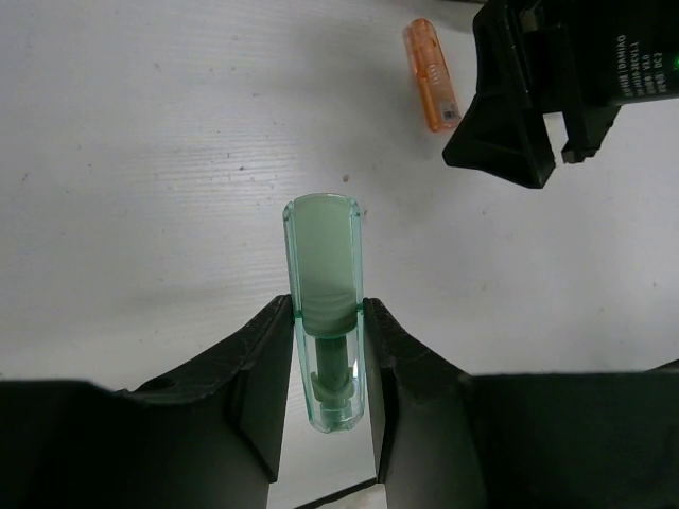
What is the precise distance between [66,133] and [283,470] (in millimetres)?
231

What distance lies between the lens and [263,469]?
8.8 cm

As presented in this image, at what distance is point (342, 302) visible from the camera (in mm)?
141

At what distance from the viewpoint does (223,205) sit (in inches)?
9.88

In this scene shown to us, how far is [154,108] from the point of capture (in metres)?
0.237

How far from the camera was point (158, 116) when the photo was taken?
0.780ft

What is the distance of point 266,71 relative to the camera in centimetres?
26.6

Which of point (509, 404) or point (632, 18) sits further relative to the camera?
point (632, 18)

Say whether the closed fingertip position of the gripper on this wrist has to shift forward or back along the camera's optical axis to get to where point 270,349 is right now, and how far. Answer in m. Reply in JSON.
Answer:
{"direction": "back", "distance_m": 0.051}

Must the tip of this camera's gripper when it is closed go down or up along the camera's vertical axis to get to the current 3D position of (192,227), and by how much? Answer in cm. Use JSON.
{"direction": "up", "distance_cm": 3.6}

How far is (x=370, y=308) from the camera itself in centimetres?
12.7

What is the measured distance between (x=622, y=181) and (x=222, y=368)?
0.472 meters

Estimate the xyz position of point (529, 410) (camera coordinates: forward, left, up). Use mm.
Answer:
(32, -15, -12)

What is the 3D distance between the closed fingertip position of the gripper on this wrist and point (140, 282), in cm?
13.3

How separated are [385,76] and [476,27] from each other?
4.77 inches

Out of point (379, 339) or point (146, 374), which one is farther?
point (146, 374)

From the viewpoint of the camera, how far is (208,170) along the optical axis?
24.8 centimetres

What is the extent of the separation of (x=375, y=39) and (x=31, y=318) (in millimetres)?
280

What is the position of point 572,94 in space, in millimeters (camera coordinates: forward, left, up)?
(196, -110, 79)

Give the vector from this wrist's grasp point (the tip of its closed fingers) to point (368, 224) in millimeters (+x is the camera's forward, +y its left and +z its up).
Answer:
(144, -24, 42)

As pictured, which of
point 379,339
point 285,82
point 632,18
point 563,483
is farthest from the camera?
point 285,82

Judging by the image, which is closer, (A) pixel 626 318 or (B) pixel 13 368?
(B) pixel 13 368

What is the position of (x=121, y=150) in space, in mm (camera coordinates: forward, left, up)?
(229, 123, 61)

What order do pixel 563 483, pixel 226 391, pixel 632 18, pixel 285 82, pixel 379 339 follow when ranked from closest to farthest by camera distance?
pixel 563 483, pixel 226 391, pixel 379 339, pixel 632 18, pixel 285 82

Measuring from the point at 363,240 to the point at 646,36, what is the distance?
0.594 feet

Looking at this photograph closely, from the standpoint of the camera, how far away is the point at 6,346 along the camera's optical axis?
0.203 m

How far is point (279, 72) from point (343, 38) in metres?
0.058
